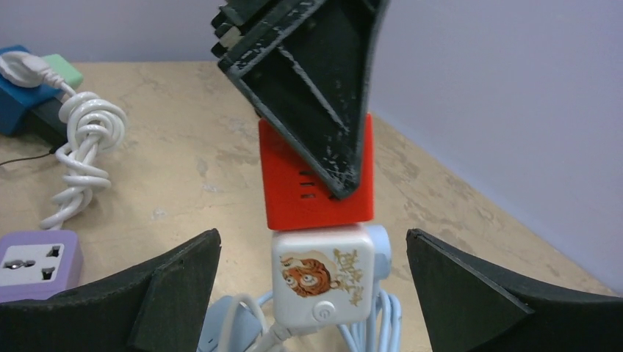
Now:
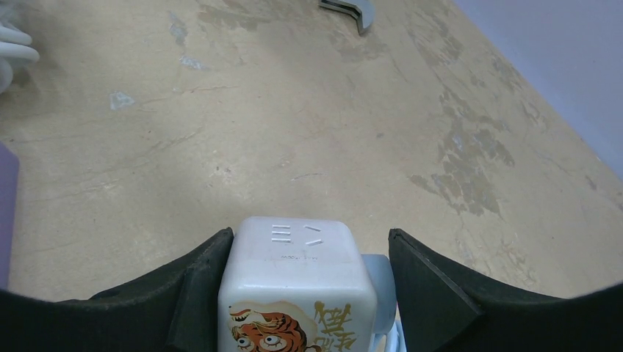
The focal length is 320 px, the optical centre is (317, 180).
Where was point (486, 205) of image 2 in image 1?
hidden
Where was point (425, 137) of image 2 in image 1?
[395, 236]
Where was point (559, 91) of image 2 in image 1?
[507, 197]
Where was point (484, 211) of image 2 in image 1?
hidden
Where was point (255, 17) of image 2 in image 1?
[257, 157]
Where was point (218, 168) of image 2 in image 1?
[227, 261]
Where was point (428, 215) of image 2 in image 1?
[403, 298]
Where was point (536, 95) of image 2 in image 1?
[488, 202]
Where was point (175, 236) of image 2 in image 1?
hidden
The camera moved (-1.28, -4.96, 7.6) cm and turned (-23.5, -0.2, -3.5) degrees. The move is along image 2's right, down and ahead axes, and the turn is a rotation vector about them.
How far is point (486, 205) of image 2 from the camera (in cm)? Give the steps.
Match in image 1: hidden, so can't triangulate
Estimated depth ~ 34.5 cm
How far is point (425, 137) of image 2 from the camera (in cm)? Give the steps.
Match in image 1: (395, 236)
Lens distortion: small
Without the rotation = (395, 236) rotated by (23.5, 0.2, 3.5) degrees = (397, 108)
Disparity in y = 108 - 137 = -29 px
Pixels from centre = 108 - 180 = -72 px
Depth = (focal length * move down - pixels from centre * move ahead) / disparity = (320 * (-4.96) - (-72) * 7.6) / (-29) = (-1587.2 - (-547.2)) / (-29) = -1040 / (-29) = 35.9 cm
